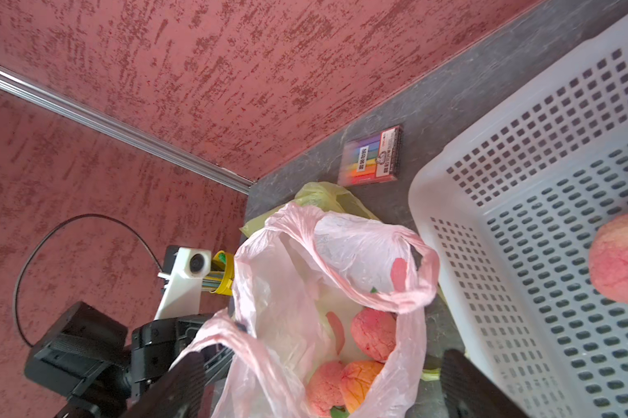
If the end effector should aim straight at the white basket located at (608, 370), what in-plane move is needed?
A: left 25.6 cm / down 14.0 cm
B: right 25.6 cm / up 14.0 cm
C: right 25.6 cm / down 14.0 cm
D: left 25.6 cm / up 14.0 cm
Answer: C: right 25.6 cm / down 14.0 cm
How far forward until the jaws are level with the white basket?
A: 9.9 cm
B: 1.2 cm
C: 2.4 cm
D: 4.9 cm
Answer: A: 9.9 cm
